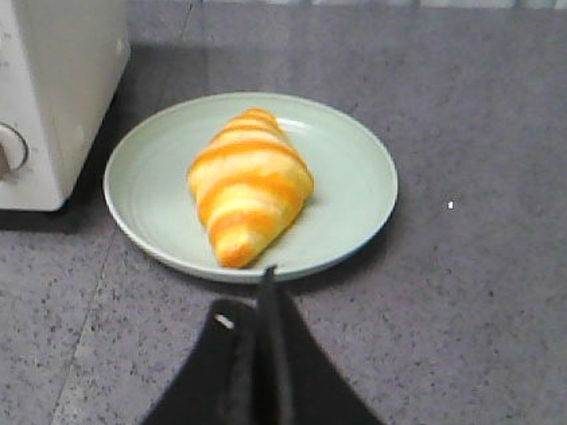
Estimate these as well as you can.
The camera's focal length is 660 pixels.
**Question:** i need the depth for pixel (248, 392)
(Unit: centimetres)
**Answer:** Seen from the camera, pixel (248, 392) lies at a depth of 8.8 centimetres.

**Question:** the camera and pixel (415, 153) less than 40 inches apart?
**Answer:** yes

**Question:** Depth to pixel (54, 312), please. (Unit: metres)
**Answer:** In camera coordinates, pixel (54, 312) has a depth of 0.386 metres.

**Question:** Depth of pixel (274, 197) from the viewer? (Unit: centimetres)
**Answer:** Pixel (274, 197) appears at a camera distance of 41.3 centimetres.

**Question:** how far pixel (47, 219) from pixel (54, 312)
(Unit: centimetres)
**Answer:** distance from pixel (47, 219) to pixel (54, 312) is roughly 8.3 centimetres

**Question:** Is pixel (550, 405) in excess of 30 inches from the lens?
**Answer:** no

